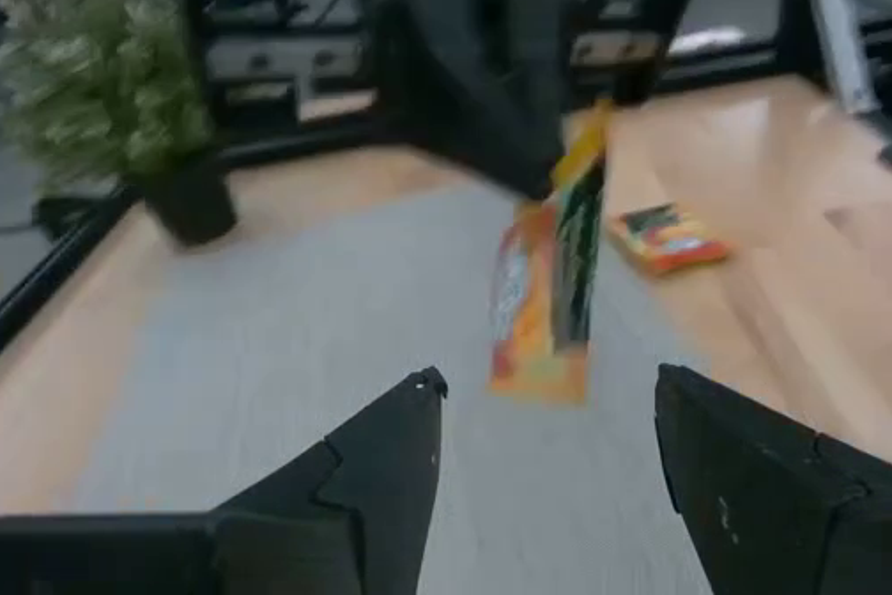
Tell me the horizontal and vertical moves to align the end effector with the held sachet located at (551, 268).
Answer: right: 0.7cm, up: 0.5cm
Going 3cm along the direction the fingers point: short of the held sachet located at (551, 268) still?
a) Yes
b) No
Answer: a
